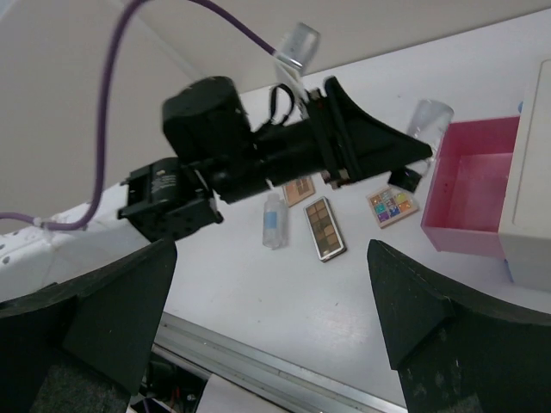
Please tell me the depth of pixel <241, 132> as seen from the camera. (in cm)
28.7
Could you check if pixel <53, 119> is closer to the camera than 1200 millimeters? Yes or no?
yes
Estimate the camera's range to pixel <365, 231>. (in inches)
23.2
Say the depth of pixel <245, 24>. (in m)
0.838
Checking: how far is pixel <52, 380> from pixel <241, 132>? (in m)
0.237
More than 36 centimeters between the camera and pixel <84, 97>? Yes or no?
yes
